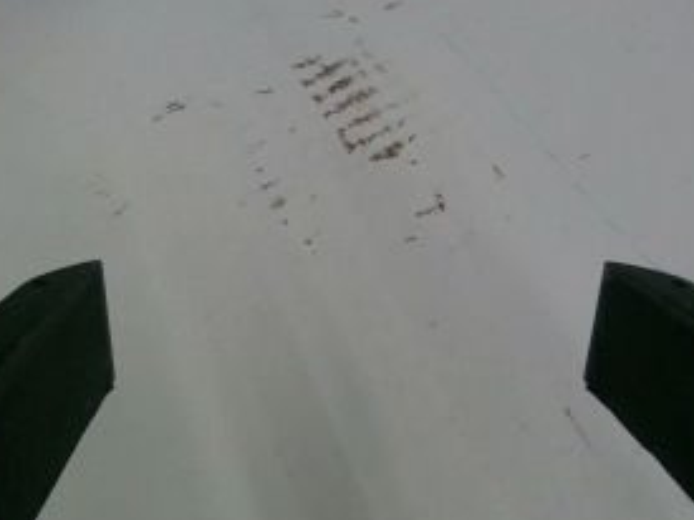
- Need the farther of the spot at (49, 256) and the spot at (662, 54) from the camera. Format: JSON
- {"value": "spot at (662, 54)"}
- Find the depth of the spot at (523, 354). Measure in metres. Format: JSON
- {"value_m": 0.207}
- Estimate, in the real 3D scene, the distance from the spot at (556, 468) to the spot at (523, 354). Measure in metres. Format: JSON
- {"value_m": 0.039}
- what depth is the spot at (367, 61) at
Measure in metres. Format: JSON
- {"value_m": 0.270}
